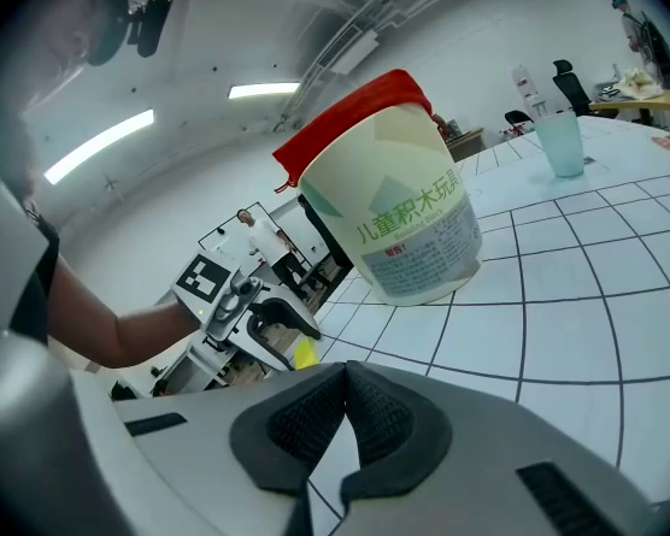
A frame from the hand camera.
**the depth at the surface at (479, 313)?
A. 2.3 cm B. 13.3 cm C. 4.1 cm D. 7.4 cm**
B

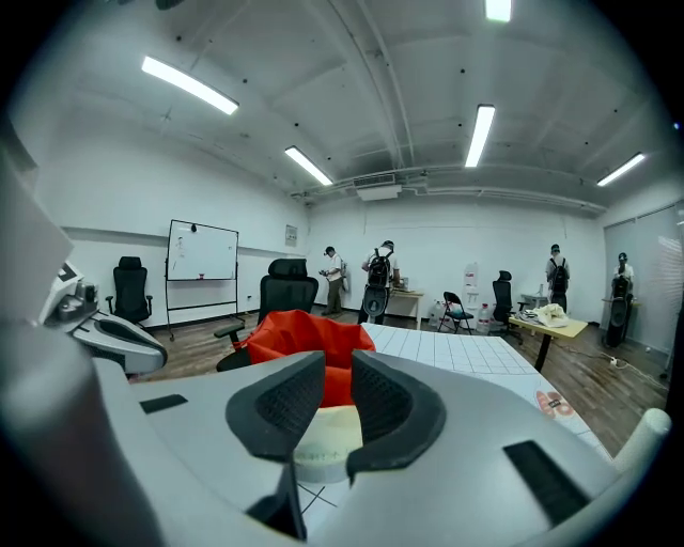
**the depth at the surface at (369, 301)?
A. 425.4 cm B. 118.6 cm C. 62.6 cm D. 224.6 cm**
D

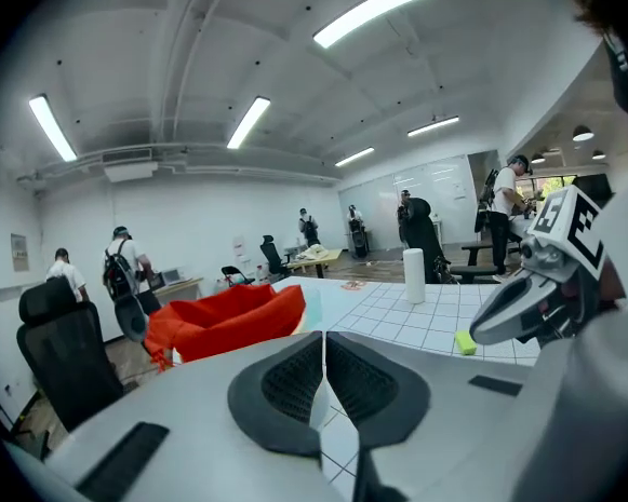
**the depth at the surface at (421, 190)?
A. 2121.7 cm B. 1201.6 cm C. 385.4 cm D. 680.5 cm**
C

